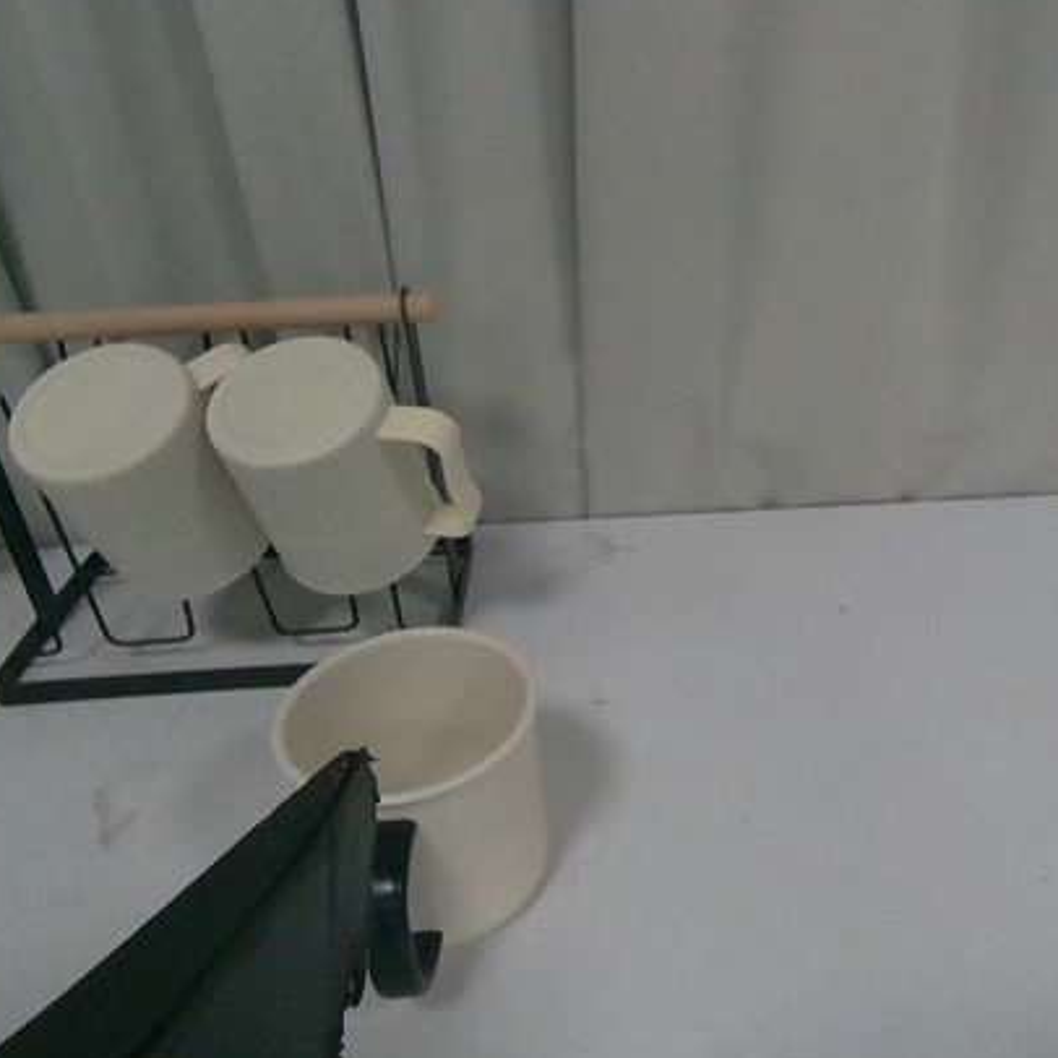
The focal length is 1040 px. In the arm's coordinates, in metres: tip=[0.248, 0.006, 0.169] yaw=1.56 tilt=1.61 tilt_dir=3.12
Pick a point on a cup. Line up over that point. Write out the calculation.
Cup: pixel (439, 699)
Going straight down, the gripper lands: below the picture
Gap right in the picture: about -0.112 m
Gap up in the picture: about 0.271 m
Picture right, in the arm's axes = (cos(yaw), sin(yaw)) = (cos(1.56), sin(1.56)) = (0.011, 1.000)
Picture up, in the arm's axes = (-sin(yaw), cos(yaw)) = (-1.000, 0.011)
Move = gap right * picture right + gap up * picture up = -0.112 * (0.011, 1.000) + 0.271 * (-1.000, 0.011) = (-0.272, -0.109) m
New position = tip + move = (0.248, 0.006) + (-0.272, -0.109) = (-0.024, -0.103) m
Length of the move = sqrt((-0.272)^2 + (-0.109)^2) = 0.293 m
Lined up before the move (within 0.02 m)? 0.293 >= 0.02, so no
